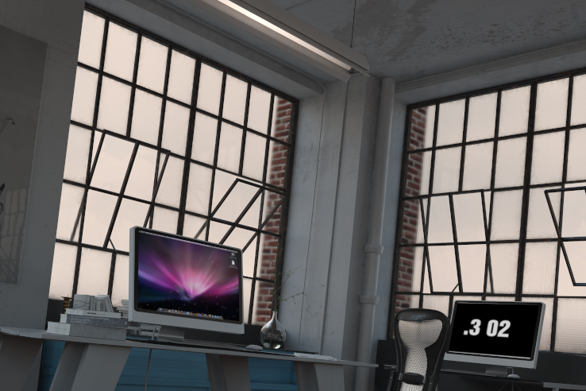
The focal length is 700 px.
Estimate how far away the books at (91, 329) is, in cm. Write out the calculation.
Edges: (47, 327), (126, 334)
Physical size: about 34.1 cm
Apparent size = sqrt((126 - 47)^2 + (334 - 327)^2) = 79 px
Distance = focal length * physical size / apparent size = 700 * 34.1 / 79 = 302.2 cm
